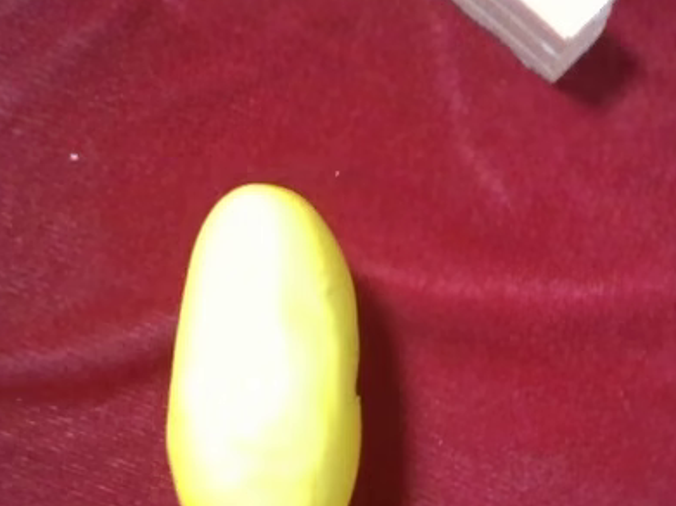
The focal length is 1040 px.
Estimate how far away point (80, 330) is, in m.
0.355
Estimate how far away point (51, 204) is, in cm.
36.3
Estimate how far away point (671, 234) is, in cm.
36.1
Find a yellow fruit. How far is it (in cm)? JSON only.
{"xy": [263, 429], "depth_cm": 29.0}
